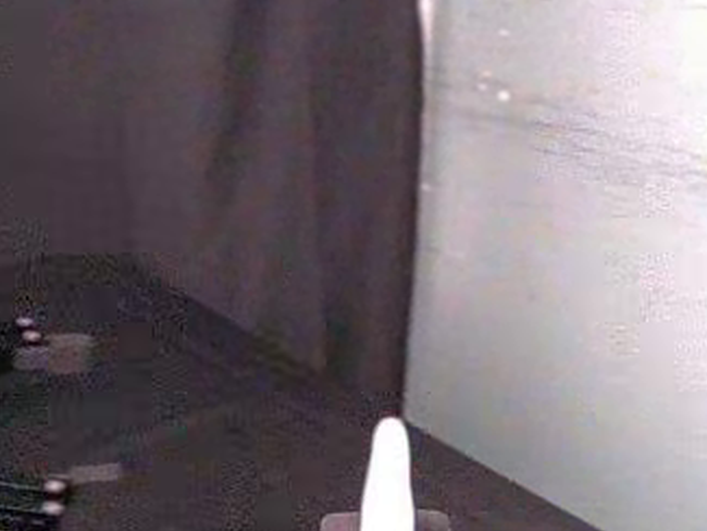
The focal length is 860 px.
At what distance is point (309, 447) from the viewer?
0.56m

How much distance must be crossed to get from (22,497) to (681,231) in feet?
1.94

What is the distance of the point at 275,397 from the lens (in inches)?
24.26

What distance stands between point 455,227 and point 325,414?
1.231ft

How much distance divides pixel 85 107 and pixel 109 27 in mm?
80

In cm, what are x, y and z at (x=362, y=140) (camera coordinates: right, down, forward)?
(0.8, -13.1, 88.8)

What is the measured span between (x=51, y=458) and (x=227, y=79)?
444 mm

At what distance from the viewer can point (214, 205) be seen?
0.89 m

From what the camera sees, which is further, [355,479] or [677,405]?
[677,405]

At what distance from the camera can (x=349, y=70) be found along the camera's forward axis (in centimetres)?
86.7

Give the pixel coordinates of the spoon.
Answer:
(386, 505)

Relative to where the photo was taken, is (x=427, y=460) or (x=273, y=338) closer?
(x=427, y=460)

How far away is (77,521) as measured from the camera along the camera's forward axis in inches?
18.62

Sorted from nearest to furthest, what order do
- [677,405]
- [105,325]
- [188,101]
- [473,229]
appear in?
1. [105,325]
2. [677,405]
3. [188,101]
4. [473,229]

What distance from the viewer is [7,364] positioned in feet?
1.28

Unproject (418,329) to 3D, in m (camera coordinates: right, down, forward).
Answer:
(0.073, 0.072, 0.986)

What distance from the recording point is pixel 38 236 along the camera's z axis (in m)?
0.83

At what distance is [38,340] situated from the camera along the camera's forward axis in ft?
1.29
